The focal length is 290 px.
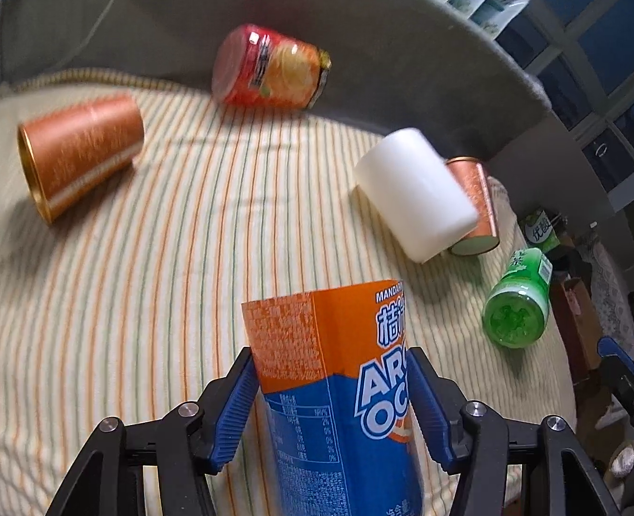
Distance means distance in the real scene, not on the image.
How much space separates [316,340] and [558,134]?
2.008 feet

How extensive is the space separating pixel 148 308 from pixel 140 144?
113mm

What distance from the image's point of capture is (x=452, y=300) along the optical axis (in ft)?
0.79

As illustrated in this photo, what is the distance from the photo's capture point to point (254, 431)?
131 millimetres

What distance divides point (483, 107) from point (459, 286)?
306 mm

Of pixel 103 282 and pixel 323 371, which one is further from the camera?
pixel 103 282

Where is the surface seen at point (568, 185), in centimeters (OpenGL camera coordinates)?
(62.8, 19.9, -50.7)

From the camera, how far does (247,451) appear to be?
12.4cm

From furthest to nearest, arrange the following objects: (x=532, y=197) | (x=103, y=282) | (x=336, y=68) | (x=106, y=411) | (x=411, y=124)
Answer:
(x=532, y=197), (x=411, y=124), (x=336, y=68), (x=103, y=282), (x=106, y=411)

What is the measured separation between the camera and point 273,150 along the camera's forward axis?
243mm

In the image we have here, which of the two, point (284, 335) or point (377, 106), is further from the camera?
point (377, 106)

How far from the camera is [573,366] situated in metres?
0.47

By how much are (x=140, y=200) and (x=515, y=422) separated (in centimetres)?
23.3

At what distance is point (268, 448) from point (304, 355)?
8.8 centimetres

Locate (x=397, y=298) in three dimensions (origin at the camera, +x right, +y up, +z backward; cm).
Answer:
(2.7, -1.4, -9.5)

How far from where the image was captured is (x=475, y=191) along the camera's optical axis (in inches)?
9.64

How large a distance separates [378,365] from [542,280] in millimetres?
255

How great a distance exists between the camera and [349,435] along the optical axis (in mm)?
77

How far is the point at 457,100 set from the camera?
345mm

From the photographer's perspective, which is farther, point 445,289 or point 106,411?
point 445,289

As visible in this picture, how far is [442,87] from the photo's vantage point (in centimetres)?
32.6

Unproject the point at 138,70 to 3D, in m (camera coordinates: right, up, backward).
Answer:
(-0.209, 0.219, -0.235)

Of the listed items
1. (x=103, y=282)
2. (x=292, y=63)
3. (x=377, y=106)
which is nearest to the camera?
(x=103, y=282)
